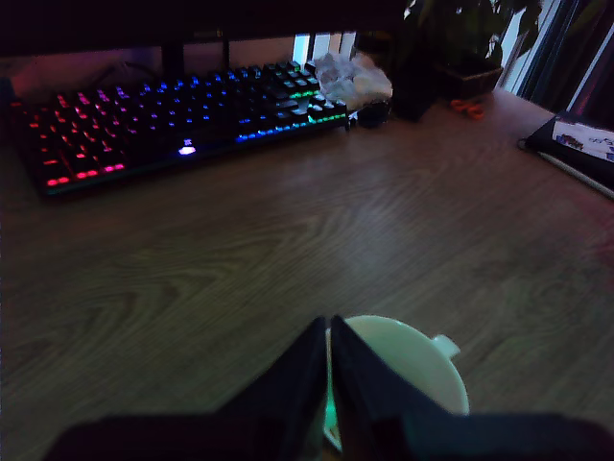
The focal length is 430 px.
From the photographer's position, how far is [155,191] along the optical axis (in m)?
0.421

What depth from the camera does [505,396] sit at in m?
0.310

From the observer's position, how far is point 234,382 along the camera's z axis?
0.289 metres

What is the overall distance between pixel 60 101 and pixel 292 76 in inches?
10.60

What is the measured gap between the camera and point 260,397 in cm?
8.2

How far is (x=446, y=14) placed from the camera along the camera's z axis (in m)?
0.628

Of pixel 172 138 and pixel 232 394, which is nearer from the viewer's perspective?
pixel 232 394

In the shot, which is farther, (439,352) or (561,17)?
(561,17)

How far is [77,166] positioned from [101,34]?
12.7cm

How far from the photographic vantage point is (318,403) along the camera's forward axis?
3.93 inches

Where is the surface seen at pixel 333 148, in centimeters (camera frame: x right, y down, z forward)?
(2.9, -10.5, 53.0)

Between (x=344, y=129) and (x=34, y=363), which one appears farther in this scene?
(x=344, y=129)

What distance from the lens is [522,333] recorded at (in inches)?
13.99

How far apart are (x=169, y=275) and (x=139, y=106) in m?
0.202

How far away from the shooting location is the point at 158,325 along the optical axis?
31.3 cm

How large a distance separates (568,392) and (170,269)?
0.318 meters

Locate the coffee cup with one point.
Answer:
(408,370)

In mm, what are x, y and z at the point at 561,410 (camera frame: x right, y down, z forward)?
(178, 125, 308)
